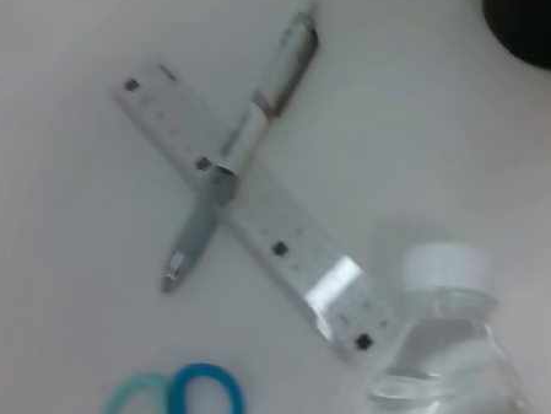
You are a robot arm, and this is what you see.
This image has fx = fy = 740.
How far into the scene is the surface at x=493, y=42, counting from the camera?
32.2 centimeters.
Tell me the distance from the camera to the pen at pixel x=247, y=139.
31.8 centimeters.
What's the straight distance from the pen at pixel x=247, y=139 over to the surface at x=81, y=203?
7.7 centimeters.
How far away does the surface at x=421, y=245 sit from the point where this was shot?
29.4 centimeters.
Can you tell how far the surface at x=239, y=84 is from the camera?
33.6 centimeters.
